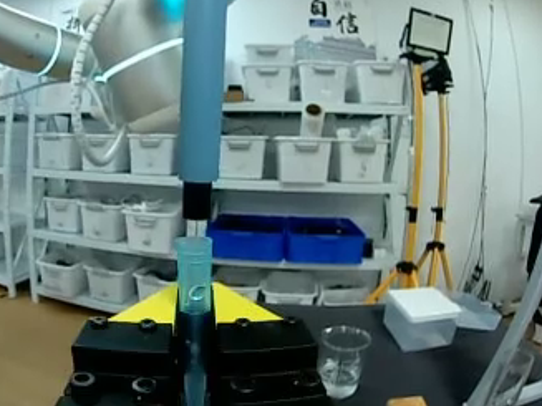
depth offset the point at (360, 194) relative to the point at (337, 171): 49 cm
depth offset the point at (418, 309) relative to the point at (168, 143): -133 cm
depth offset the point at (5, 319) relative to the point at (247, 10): -60 cm
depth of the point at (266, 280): 209 cm
